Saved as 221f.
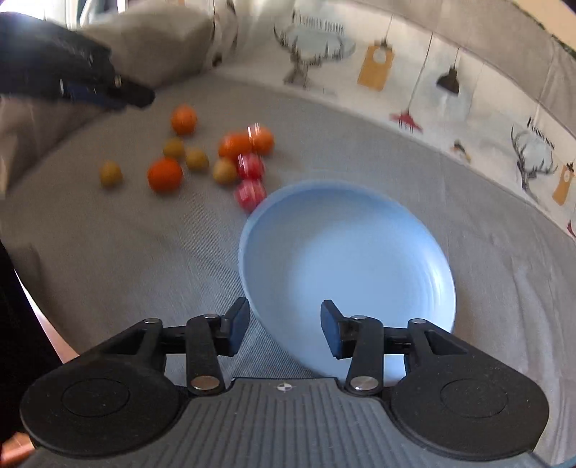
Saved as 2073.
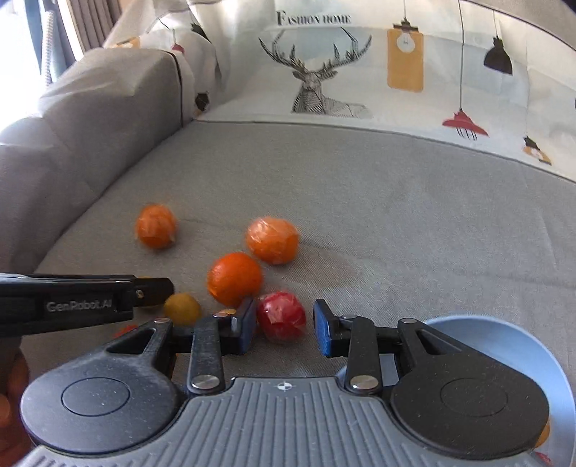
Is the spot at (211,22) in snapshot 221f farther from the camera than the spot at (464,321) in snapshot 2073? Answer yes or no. Yes.
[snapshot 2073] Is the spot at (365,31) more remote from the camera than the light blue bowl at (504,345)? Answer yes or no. Yes.
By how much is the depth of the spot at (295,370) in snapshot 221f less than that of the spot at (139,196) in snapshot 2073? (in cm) 9.9cm.
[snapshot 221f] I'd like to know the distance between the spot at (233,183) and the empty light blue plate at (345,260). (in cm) 14.2cm.
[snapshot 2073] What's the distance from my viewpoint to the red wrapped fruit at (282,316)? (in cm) 13.4cm.
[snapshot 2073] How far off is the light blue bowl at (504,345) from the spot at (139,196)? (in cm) 36.4cm.
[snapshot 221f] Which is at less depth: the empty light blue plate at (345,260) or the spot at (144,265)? The spot at (144,265).
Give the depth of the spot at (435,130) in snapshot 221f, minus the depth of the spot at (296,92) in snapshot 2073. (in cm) 9.2cm.
